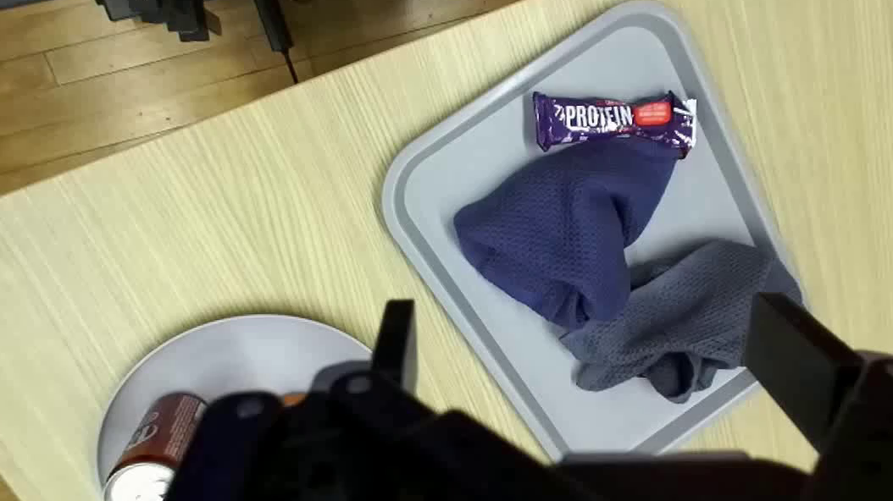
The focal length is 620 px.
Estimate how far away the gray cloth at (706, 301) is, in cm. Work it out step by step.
Actual size ≈ 18.5 cm
Endpoints: (609, 387), (763, 252)
Size in the image = √((763 - 609)² + (387 - 252)²) = 205 px
Depth = focal length × actual size / size in the image = 620 × 18.5 / 205 = 56.0 cm
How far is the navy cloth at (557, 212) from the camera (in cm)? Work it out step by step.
Actual size ≈ 14.3 cm
Endpoints: (524, 303), (583, 143)
Size in the image = √((583 - 524)² + (303 - 143)²) = 171 px
Depth = focal length × actual size / size in the image = 620 × 14.3 / 171 = 51.8 cm
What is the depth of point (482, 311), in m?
0.566
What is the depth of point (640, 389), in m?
0.628
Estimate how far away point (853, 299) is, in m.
0.662
